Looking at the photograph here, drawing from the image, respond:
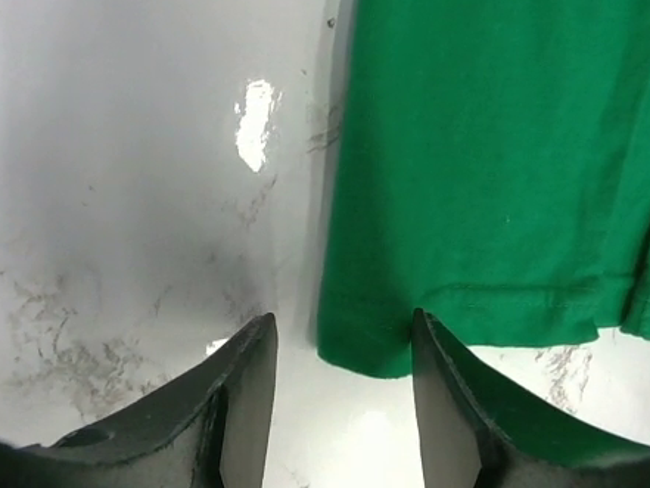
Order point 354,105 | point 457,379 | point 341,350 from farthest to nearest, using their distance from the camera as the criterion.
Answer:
1. point 341,350
2. point 354,105
3. point 457,379

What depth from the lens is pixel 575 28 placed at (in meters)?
0.154

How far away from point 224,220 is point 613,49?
12.0 centimetres

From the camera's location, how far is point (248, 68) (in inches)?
5.04

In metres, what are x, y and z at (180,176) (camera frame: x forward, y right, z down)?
(0.130, -0.032, -0.015)

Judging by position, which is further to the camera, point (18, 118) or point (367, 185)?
point (367, 185)

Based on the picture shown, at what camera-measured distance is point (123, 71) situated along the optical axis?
0.119 m

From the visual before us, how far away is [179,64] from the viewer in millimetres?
122

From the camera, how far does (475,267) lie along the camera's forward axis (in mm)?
169

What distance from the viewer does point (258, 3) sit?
0.124m

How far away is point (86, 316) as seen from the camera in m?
0.133

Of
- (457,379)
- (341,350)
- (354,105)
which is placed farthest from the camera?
(341,350)

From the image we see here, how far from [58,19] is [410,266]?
10.0cm

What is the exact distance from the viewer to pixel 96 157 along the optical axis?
0.401 feet

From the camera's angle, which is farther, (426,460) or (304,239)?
(304,239)

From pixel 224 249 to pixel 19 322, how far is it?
47 millimetres

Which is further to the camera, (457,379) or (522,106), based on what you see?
(522,106)

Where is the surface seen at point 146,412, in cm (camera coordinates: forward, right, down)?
(8.6, -2.6, 2.5)

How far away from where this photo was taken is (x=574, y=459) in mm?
60

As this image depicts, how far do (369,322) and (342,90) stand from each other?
6.2 cm

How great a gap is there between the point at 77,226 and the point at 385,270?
76 mm

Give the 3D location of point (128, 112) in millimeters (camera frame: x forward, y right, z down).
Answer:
(122, -41, -27)

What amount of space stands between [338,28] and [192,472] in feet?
0.332
